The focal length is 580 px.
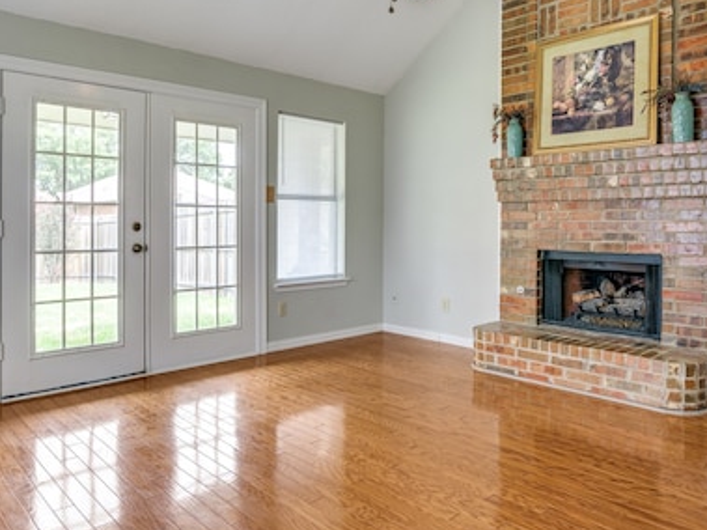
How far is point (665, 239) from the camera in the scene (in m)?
3.94

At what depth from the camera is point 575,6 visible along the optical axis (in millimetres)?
4302

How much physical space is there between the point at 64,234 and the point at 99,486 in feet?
6.51

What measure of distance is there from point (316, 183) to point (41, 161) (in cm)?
248

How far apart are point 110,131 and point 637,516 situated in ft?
12.7

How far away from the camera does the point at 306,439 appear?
3114 millimetres

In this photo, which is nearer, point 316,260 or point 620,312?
point 620,312

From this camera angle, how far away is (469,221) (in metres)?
5.27

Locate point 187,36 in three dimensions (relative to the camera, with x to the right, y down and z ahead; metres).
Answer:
(-1.26, -1.74, 4.31)

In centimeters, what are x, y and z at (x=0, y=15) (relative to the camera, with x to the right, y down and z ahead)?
(-223, -158, 355)

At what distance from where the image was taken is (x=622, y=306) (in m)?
4.33

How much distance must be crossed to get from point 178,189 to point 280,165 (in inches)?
42.4

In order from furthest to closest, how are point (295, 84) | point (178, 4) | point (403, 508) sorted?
1. point (295, 84)
2. point (178, 4)
3. point (403, 508)

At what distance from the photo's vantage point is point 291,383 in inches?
165

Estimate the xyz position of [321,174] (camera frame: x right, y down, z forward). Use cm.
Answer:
(-31, -89, 561)

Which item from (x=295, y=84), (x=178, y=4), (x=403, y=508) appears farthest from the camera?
(x=295, y=84)

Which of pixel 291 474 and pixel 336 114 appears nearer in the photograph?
pixel 291 474

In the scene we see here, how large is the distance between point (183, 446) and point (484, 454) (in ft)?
5.00

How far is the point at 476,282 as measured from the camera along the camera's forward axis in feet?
17.2

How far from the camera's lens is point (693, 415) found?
11.5 ft

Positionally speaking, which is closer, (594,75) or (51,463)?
(51,463)

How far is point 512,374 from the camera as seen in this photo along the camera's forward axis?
4315mm

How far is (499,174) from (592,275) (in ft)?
3.49
